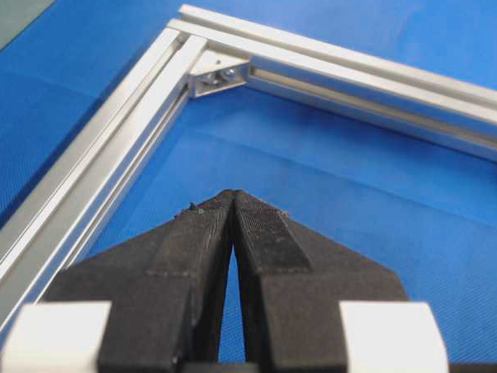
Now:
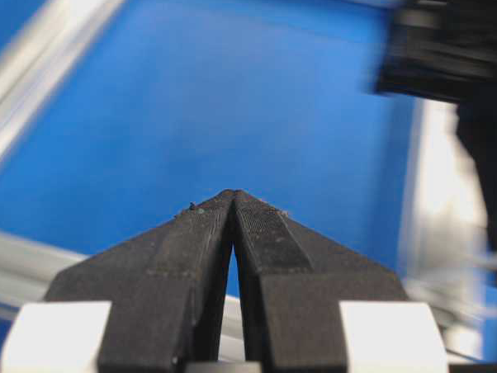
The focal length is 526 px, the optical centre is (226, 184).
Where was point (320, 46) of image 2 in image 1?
[452, 234]
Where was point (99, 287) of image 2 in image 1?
on the gripper
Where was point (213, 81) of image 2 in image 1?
hidden
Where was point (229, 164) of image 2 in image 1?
out of view
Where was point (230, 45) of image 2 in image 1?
[322, 225]
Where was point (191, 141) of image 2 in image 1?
out of view
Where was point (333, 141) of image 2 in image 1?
out of view
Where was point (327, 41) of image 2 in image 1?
[461, 225]
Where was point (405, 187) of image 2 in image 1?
out of view
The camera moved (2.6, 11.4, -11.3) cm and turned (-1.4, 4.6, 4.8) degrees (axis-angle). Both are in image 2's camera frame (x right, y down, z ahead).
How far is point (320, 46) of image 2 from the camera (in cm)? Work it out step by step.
Match in image 1: (452, 234)
Lens distortion: small
Without the rotation = (452, 234) rotated by (1.4, -4.6, -4.8) degrees = (406, 203)
Parallax in y = 203 − 46 = 157 px
Pixels from centre = 203 − 184 = 19 px
Depth = (focal length × move down − pixels from centre × move ahead) ÷ parallax = (526 × 11.4 − 19 × (-11.3)) ÷ 157 = (5996.4 − (-214.7)) ÷ 157 = 6211.1 ÷ 157 = 39.6 cm
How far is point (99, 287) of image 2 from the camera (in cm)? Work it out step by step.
Match in image 1: it moves with the camera, so can't triangulate
Depth ≈ 7.4 cm
